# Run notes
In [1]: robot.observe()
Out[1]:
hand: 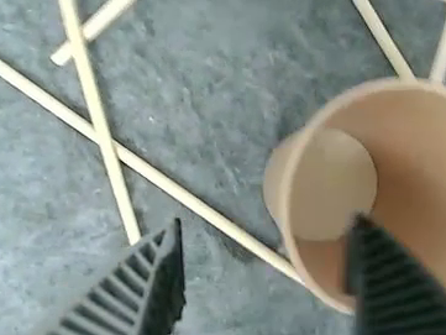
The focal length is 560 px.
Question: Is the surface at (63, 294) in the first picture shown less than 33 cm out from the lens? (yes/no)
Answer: Yes.

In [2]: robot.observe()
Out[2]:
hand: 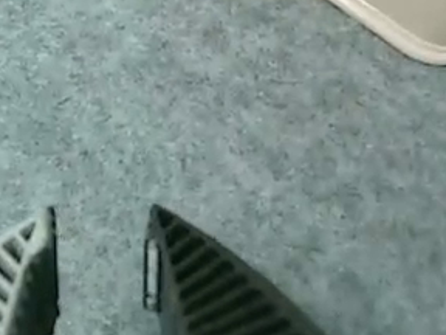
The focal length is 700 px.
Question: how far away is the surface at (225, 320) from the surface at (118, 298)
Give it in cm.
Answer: Roughly 10.8 cm.

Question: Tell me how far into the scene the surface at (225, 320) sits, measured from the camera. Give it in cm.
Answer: Roughly 10.1 cm.

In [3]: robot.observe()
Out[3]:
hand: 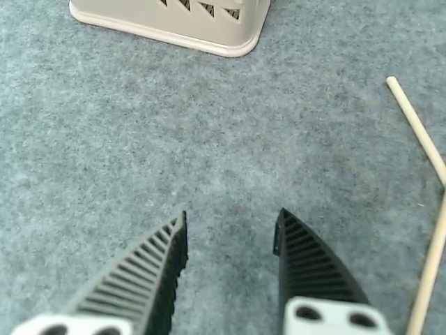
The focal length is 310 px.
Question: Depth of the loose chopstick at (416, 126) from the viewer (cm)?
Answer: Roughly 20.0 cm.

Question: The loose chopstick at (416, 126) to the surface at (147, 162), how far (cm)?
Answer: Roughly 17.2 cm.

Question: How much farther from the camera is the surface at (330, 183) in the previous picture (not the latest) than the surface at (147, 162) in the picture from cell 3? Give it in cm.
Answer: 3.5 cm.

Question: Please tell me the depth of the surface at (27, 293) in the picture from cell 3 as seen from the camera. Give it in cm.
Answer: Roughly 17.2 cm.

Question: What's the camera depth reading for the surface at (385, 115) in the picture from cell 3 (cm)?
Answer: Roughly 20.6 cm.

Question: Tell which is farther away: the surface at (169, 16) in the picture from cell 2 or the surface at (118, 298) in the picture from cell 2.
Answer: The surface at (169, 16) in the picture from cell 2.

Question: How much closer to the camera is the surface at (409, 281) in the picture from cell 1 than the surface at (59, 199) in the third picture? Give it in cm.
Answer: 8.5 cm.

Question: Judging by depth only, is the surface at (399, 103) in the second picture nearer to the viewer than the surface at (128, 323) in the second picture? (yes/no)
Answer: No.

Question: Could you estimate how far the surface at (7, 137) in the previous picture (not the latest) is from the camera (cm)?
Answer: Roughly 21.5 cm.

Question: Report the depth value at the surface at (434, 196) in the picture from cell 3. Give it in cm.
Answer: Roughly 18.6 cm.

